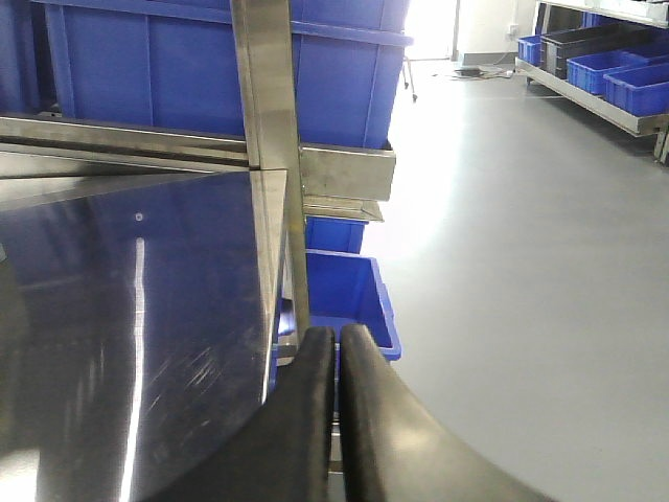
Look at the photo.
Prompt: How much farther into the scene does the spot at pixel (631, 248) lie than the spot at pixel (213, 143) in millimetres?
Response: The spot at pixel (631, 248) is farther by 1342 millimetres.

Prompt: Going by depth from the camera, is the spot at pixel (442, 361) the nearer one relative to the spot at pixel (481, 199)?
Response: Yes

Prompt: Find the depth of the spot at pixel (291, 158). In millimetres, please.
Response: It's roughly 644 millimetres from the lens.

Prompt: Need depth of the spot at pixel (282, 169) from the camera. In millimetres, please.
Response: Estimated at 650 millimetres.

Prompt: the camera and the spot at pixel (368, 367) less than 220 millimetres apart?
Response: Yes

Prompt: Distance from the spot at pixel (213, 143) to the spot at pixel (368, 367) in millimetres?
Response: Approximately 615 millimetres.

